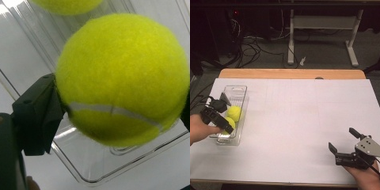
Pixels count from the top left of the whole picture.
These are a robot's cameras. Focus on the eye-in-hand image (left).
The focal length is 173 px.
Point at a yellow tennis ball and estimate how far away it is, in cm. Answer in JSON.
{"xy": [123, 79], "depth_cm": 5.8}
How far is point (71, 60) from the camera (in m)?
0.068
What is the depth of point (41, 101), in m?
0.076
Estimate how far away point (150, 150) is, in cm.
19.2
